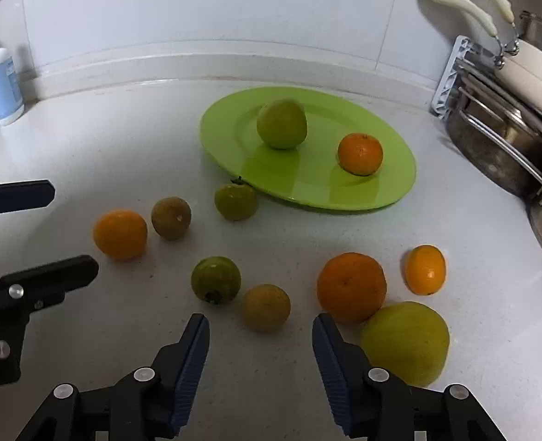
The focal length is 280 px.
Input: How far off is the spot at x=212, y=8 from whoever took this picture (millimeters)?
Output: about 323mm
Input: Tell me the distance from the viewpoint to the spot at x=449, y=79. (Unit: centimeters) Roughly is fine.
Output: about 38cm
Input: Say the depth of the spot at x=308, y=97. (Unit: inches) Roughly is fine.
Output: about 13in
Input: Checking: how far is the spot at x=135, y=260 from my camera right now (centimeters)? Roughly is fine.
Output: about 18cm
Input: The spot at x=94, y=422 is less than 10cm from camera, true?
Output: yes
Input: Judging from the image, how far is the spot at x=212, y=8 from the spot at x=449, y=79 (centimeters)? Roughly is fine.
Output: about 40cm
